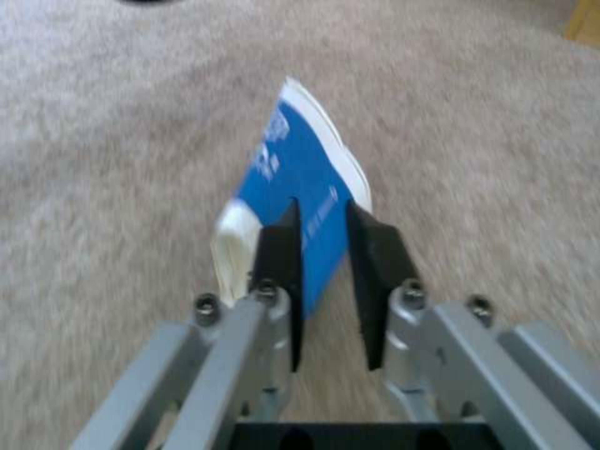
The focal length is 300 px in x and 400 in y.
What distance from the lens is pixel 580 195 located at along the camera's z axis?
0.787 ft

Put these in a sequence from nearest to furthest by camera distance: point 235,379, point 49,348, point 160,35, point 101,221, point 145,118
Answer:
1. point 235,379
2. point 49,348
3. point 101,221
4. point 145,118
5. point 160,35

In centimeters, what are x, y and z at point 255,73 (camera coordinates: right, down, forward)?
(-5.1, -12.7, 33.9)

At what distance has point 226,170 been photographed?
0.25 m

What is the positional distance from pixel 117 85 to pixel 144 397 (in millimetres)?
338

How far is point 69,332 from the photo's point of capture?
167 mm

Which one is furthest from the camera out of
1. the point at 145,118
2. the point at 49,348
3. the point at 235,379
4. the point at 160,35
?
the point at 160,35

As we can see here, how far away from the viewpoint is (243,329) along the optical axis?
0.07m

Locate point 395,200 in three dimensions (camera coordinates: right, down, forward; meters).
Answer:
(0.074, -0.014, 0.236)

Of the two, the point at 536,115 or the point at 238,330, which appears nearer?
the point at 238,330

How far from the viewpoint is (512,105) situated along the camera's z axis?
310 mm

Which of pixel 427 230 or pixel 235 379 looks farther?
pixel 427 230

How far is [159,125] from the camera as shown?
283 millimetres

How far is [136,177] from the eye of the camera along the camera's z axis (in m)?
0.24

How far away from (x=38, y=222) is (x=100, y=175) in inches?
1.88

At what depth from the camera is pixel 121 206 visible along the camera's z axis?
22.5cm

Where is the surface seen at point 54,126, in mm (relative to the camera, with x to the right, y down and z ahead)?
(-226, -68, 277)

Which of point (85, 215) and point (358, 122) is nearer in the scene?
point (85, 215)

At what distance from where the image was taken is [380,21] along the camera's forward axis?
42.3 centimetres

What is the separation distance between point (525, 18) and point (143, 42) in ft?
1.69

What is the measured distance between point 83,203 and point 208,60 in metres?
0.20

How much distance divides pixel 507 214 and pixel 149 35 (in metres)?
0.43

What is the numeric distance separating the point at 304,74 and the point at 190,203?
0.19 meters
